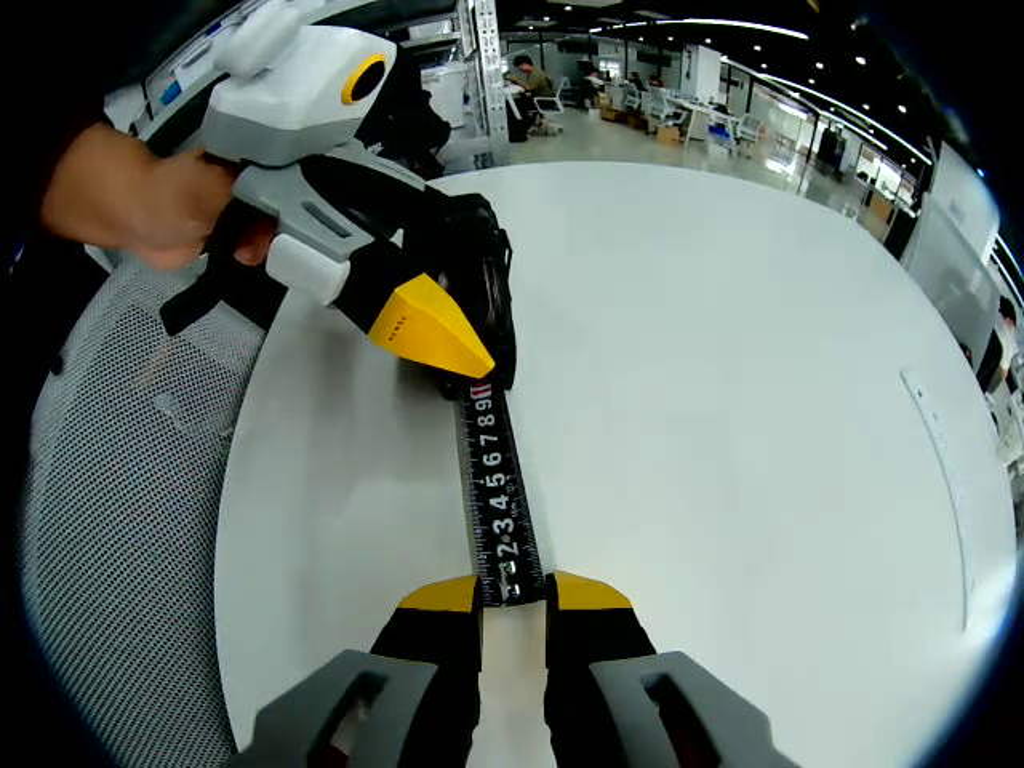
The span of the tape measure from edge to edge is 22 millimeters.
